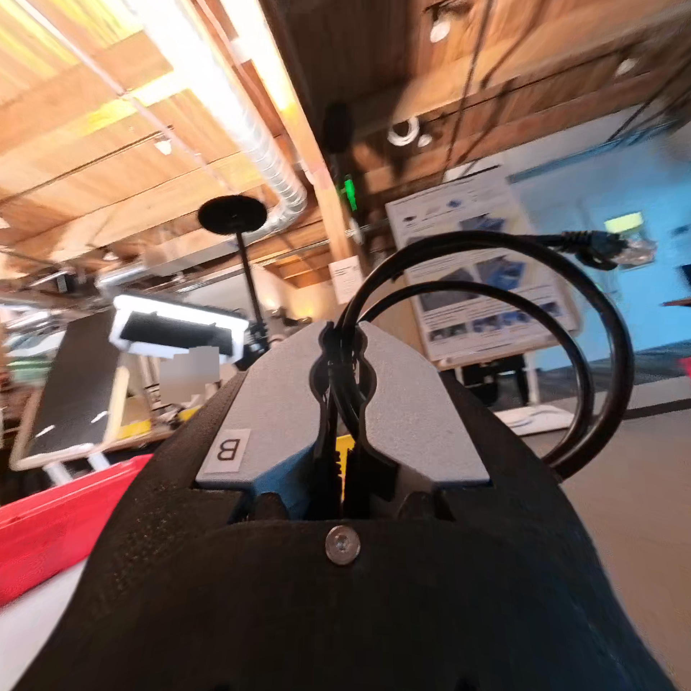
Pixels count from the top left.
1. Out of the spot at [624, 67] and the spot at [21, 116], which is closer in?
The spot at [21, 116].
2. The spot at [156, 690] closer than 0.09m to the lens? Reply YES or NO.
YES.
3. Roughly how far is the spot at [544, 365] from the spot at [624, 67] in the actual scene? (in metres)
3.52m.
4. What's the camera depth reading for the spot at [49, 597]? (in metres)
0.39m.
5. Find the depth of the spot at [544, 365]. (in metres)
4.38m.
